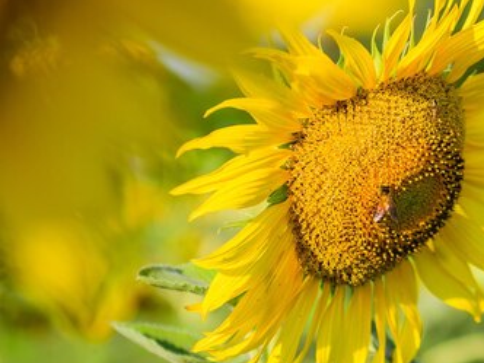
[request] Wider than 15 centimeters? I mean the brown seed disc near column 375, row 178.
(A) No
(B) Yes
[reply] (A) No
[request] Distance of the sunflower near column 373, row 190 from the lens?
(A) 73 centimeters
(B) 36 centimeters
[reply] (A) 73 centimeters
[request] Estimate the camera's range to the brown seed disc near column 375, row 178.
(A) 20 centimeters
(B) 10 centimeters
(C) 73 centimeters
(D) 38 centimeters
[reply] (C) 73 centimeters
